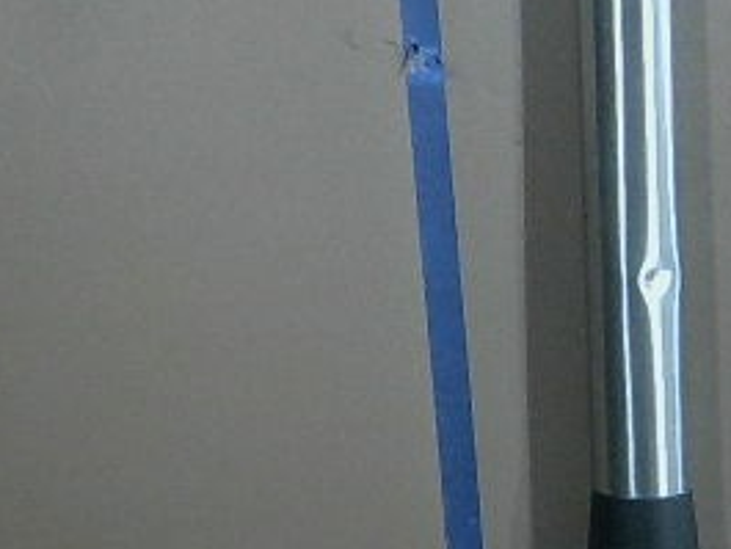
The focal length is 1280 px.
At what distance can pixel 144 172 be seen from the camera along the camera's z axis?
32.8 cm

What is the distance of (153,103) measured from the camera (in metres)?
0.327

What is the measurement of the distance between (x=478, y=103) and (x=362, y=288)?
0.186ft

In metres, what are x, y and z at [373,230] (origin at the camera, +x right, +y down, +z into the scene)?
(0.002, -0.012, 0.335)

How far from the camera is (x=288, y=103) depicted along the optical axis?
1.083 ft

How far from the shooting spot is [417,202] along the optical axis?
1.099 ft

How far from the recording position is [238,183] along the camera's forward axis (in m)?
0.331

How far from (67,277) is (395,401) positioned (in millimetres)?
91

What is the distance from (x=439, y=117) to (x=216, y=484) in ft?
0.368

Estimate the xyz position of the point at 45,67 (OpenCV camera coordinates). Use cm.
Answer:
(-8.2, -5.3, 32.4)

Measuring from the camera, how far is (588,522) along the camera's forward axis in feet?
1.134

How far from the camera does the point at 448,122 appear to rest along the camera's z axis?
0.334m

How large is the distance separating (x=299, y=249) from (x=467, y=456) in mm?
71

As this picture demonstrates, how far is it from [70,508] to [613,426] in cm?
14.1

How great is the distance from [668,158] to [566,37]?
0.138 ft

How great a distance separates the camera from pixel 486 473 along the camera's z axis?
1.123 feet

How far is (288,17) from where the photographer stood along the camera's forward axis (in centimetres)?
32.8

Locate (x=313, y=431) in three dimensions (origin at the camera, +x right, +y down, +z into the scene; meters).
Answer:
(-0.014, 0.041, 0.337)
